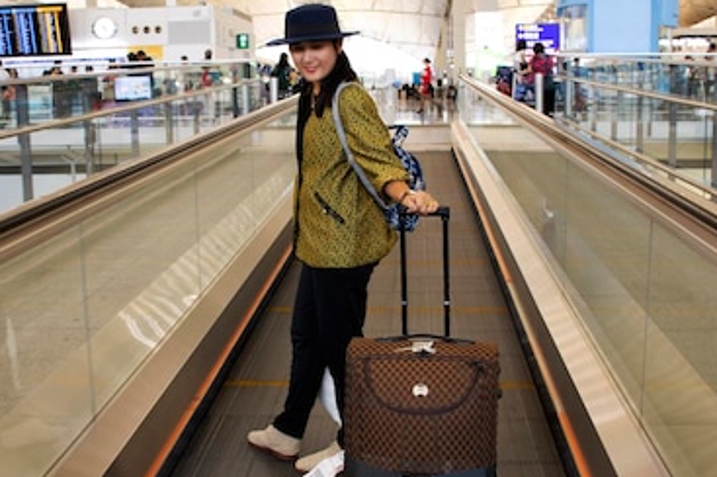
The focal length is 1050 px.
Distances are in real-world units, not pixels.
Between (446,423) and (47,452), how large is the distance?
47.8 inches

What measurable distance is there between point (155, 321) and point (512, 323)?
2.30m

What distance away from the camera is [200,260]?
220 inches

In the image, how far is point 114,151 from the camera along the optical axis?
35.9ft

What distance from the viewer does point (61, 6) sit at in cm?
2651

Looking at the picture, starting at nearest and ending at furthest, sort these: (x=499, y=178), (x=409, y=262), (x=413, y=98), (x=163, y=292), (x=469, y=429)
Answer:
(x=469, y=429), (x=163, y=292), (x=409, y=262), (x=499, y=178), (x=413, y=98)

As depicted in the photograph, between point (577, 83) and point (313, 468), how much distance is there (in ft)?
28.7

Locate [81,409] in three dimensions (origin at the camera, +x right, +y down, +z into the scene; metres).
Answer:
(-0.93, 0.57, 3.51)

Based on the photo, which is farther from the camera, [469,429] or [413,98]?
[413,98]

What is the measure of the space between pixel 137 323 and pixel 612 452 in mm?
1996

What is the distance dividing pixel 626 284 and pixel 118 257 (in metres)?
1.98

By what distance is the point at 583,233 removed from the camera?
508 cm

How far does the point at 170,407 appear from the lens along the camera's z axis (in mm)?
4193

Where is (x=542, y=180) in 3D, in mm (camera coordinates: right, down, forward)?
(1159, -365, 6679)

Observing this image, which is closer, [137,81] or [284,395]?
[284,395]

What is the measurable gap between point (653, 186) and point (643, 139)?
6272 mm

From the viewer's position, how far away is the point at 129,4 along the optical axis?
6802 centimetres

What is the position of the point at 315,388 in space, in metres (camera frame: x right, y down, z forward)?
(-0.17, 0.57, 4.04)

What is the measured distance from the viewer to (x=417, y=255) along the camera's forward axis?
808 centimetres

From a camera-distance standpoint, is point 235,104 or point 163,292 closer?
point 163,292

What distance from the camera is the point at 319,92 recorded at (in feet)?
12.0

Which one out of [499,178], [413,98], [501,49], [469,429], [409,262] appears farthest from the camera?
[413,98]

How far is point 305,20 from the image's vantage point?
3543 mm
